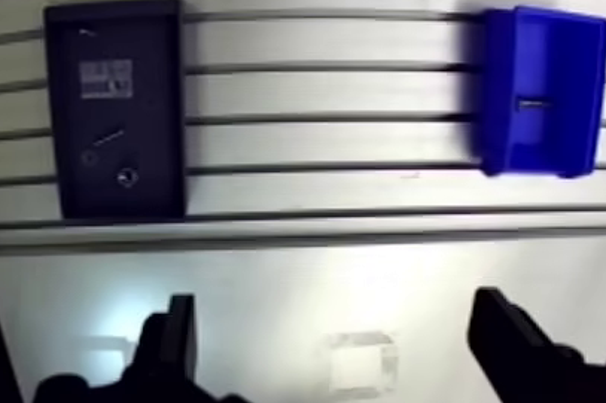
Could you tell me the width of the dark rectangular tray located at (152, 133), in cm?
Somewhere near 12.6 centimetres.
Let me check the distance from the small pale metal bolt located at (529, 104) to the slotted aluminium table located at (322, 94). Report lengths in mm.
About 216 millimetres.
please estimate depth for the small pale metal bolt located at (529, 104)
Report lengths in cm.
I'd estimate 51.3 centimetres.
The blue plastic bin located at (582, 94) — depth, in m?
It's roughly 0.464 metres from the lens.
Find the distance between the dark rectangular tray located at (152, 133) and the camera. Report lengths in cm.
It's 53.7 centimetres away.
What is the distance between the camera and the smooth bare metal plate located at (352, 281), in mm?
592 millimetres from the camera.
